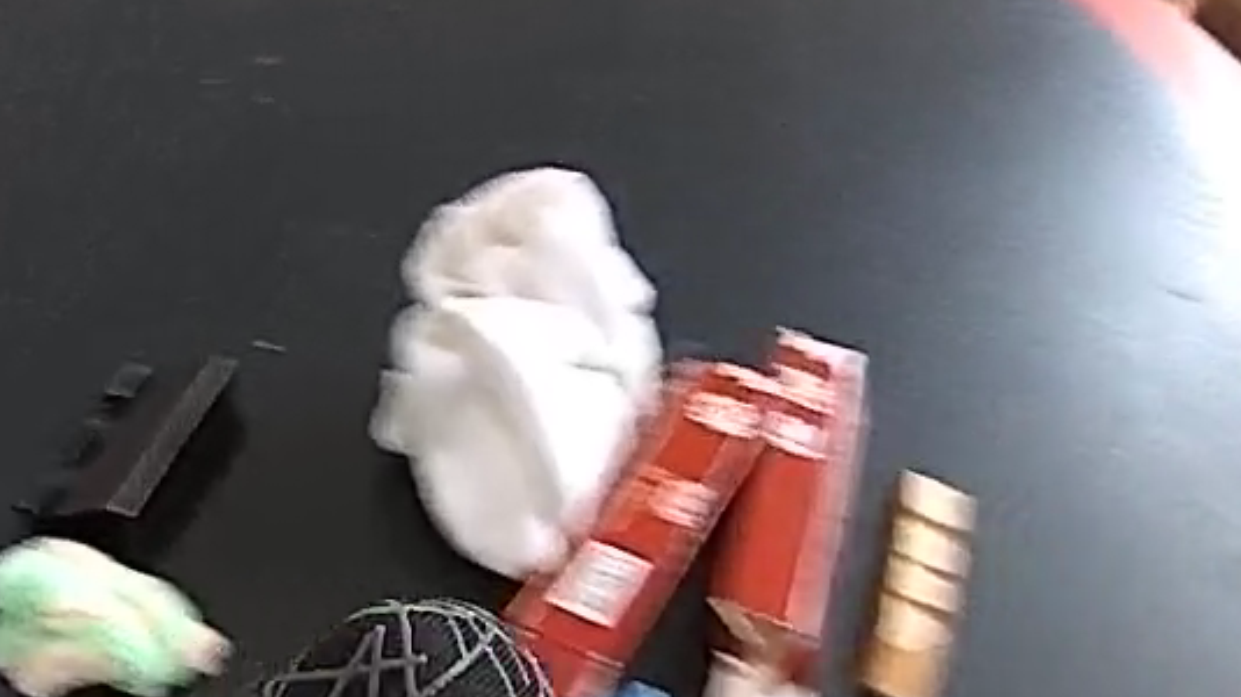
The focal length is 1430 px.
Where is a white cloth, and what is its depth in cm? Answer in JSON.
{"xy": [526, 347], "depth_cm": 23.9}
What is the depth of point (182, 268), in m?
0.286
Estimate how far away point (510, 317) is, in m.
0.241
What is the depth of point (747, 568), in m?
0.252
